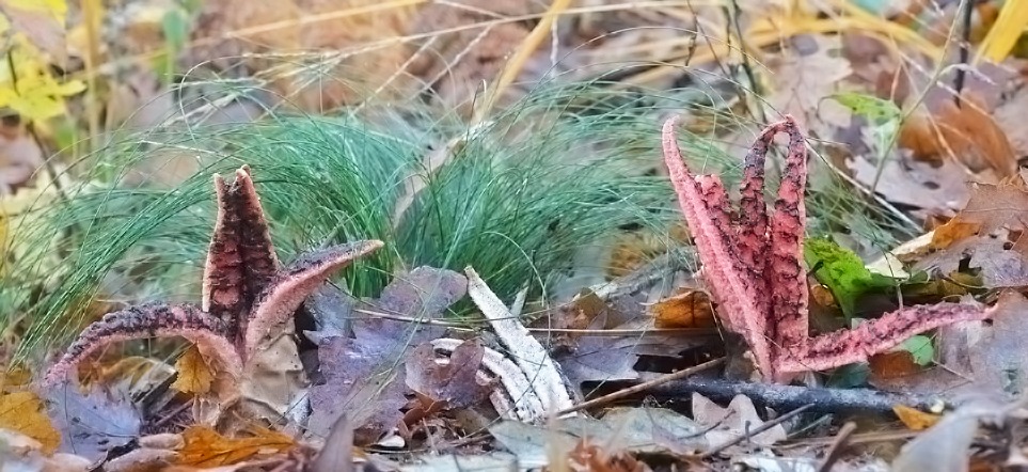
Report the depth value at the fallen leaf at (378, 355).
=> 50.6 cm
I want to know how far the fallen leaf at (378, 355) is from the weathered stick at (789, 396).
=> 13.9 cm
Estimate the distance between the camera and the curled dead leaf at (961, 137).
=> 74.4 cm
